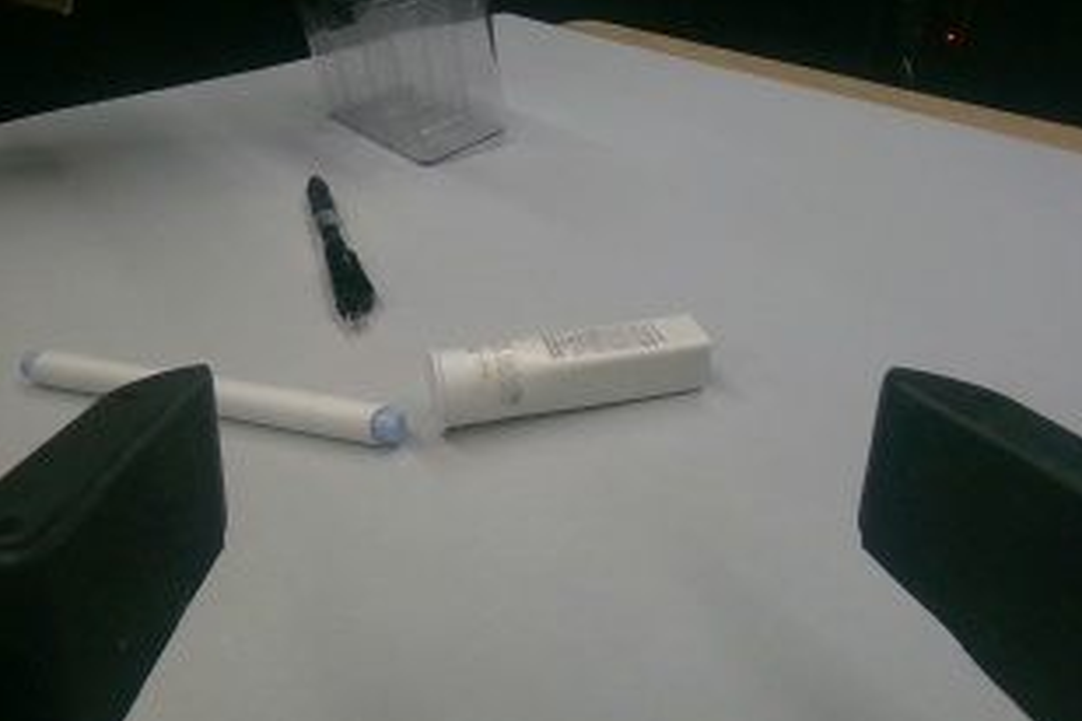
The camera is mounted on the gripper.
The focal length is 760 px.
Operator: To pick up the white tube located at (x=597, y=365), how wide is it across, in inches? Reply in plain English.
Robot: Width-wise, the white tube located at (x=597, y=365) comes in at 0.9 in.
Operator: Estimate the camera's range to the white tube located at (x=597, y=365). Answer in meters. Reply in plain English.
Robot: The camera is separated from the white tube located at (x=597, y=365) by 0.235 m.
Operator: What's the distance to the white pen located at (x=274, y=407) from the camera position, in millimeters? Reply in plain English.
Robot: The white pen located at (x=274, y=407) lies at roughly 242 mm from the camera.
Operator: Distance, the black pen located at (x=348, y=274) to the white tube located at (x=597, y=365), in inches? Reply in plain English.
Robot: Going straight from the black pen located at (x=348, y=274) to the white tube located at (x=597, y=365) covers 4.8 in.
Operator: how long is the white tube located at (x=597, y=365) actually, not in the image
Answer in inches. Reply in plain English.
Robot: Lengthwise, the white tube located at (x=597, y=365) comes in at around 3.5 in.
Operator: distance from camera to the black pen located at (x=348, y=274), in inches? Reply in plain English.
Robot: The black pen located at (x=348, y=274) is at a depth of 12.2 in.
